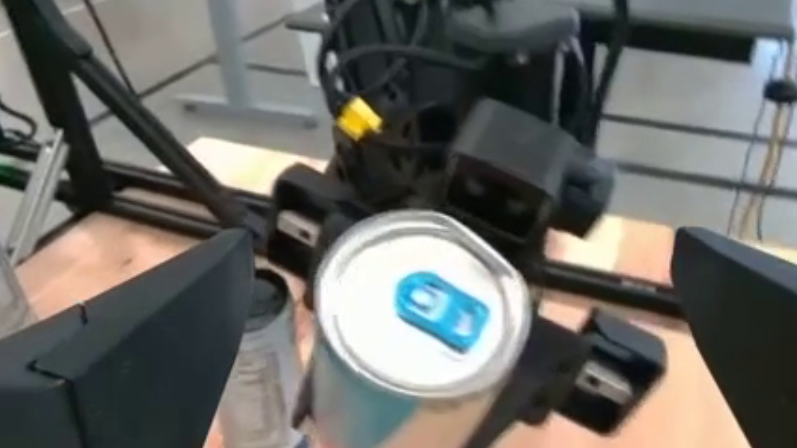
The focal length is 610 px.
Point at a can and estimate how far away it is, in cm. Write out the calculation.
Location: (421, 293)
Opposite edges: (316, 339), (520, 350)
Span in pixels = sqrt((520 - 316)**2 + (350 - 339)**2) = 204 px
Real span ~ 4.9 cm
Distance = focal length * real span / span in pixels = 610 * 4.9 / 204 = 14.7 cm
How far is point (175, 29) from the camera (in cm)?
359.1
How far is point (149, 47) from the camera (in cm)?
336.9
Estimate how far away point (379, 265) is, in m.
0.158
